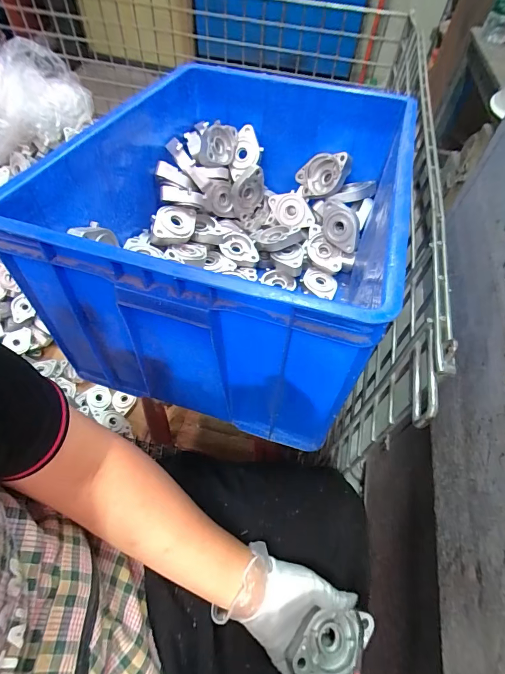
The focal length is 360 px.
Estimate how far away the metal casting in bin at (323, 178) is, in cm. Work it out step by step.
Edges: (295, 174), (348, 174)
Actual span ≈ 9.8 cm
Apparent span = 348 - 295 = 53 px
Depth = focal length * actual span / apparent span = 360 * 9.8 / 53 = 66.6 cm
